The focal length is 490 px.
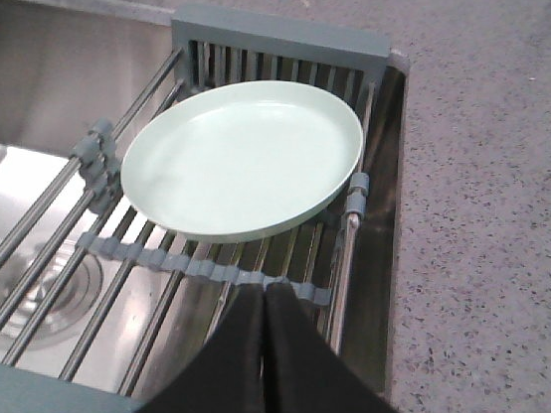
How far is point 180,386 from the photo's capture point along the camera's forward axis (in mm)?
72

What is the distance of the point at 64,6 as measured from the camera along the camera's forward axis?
448mm

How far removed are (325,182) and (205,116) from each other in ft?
0.385

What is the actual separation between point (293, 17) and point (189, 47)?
10.4 centimetres

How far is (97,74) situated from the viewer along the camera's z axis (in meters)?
0.494

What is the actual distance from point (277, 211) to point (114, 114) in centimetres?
28.3

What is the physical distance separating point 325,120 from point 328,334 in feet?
0.694

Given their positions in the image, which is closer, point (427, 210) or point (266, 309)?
point (266, 309)

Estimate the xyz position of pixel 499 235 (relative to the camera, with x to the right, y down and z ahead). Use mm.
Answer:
(126, 16, 277)

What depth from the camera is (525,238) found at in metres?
0.277

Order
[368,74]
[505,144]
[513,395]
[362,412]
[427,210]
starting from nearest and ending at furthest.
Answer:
[362,412] → [513,395] → [427,210] → [505,144] → [368,74]

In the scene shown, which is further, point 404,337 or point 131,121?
point 131,121

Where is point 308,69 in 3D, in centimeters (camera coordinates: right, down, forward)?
(3.0, -12.2, 43.3)

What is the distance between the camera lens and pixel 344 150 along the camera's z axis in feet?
1.185

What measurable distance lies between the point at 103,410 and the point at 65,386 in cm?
1.9

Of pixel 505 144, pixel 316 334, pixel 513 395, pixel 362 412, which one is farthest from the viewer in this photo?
pixel 505 144

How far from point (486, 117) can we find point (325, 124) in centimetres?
11.8

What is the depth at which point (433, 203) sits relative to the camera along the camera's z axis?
0.962 feet

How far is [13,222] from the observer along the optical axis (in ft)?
1.733

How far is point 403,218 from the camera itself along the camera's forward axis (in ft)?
0.926

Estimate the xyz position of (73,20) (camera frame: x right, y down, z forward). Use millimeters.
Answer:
(-191, -176, 456)

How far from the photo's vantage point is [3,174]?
0.572 meters
